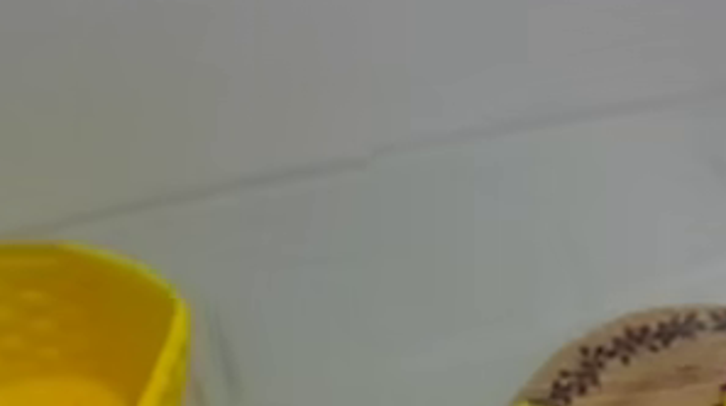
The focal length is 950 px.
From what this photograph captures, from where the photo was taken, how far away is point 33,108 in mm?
680

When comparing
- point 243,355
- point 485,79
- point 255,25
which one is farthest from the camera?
point 485,79

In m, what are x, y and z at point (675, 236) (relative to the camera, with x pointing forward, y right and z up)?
(0.707, 0.244, -0.022)

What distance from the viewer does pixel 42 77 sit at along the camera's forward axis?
668 mm

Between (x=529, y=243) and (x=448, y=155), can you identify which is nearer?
(x=529, y=243)

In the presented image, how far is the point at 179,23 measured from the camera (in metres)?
0.68

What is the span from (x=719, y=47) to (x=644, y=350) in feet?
1.16

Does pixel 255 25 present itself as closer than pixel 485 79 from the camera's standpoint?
Yes

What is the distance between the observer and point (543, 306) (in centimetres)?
65.6

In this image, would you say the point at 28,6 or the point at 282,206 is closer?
the point at 28,6

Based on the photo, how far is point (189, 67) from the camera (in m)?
0.70

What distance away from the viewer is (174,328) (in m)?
0.48

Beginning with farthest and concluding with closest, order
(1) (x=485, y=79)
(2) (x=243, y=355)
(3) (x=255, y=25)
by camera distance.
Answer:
(1) (x=485, y=79)
(3) (x=255, y=25)
(2) (x=243, y=355)

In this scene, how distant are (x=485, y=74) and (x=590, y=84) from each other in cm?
10.4

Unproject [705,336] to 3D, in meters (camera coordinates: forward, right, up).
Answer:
(0.617, 0.237, -0.087)

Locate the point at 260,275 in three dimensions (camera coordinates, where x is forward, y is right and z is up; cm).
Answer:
(69.0, -7.5, -5.3)

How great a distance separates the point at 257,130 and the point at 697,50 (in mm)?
405

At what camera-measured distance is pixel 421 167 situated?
0.78 m

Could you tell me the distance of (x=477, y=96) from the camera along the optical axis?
2.567ft

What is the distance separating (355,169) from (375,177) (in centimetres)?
1.9

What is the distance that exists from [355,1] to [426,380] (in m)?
0.29

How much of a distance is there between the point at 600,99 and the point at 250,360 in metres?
0.40

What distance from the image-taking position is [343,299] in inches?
26.29
